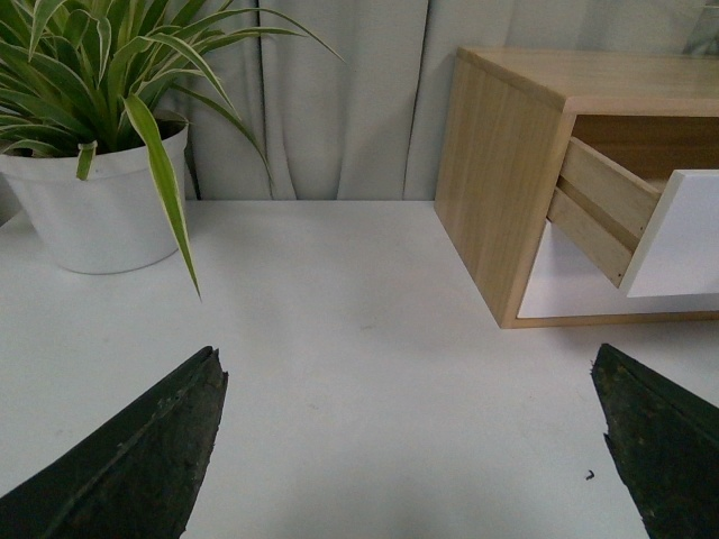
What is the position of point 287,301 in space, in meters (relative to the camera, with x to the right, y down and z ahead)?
(-0.072, 0.025, 0.448)

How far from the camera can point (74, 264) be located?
459 mm

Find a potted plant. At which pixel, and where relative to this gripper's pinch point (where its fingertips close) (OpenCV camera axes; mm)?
(96, 208), offset (-255, -81, 312)

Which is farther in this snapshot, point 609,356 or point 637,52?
point 637,52

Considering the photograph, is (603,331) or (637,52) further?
(637,52)

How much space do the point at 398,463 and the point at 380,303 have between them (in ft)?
0.59

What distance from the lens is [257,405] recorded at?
33.5 cm

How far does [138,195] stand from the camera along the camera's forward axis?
1.394 feet

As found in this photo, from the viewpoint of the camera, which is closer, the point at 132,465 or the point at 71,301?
the point at 132,465

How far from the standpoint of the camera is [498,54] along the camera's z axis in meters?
0.46

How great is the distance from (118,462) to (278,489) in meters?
0.24

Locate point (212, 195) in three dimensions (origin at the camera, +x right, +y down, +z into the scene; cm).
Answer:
(-20.5, -11.2, 62.8)

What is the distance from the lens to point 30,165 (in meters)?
0.37

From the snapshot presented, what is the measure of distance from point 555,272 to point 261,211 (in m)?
0.40

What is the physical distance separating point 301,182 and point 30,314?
13.67 inches

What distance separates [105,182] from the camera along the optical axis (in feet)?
1.31

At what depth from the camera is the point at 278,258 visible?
1.694 ft

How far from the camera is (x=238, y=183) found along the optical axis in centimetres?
61.7
